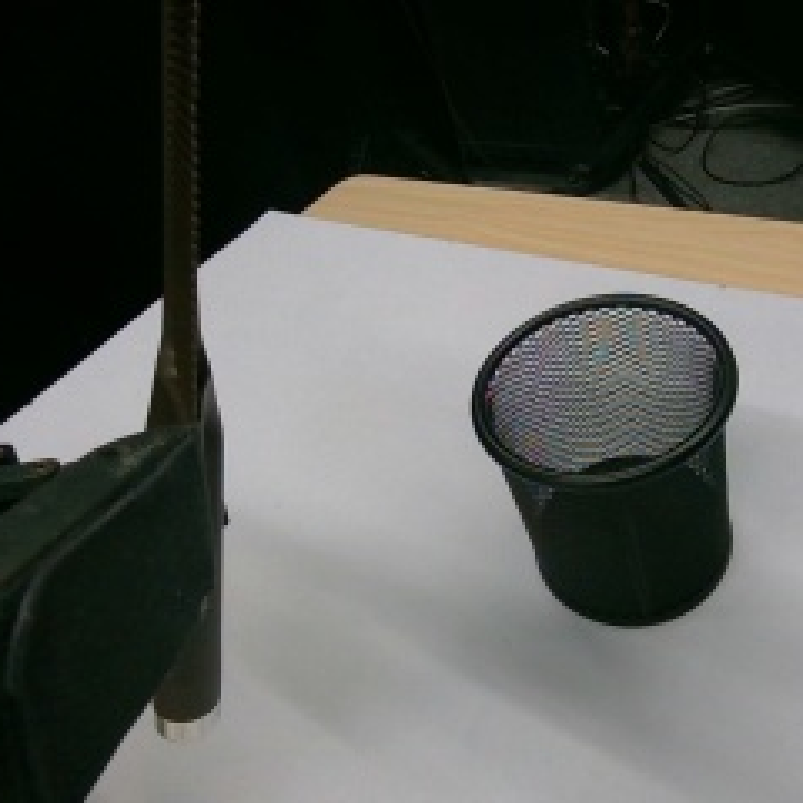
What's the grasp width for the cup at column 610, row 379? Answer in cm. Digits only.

7.6

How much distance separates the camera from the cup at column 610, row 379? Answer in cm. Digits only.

28.9

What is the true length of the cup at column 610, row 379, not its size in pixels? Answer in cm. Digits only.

12.8

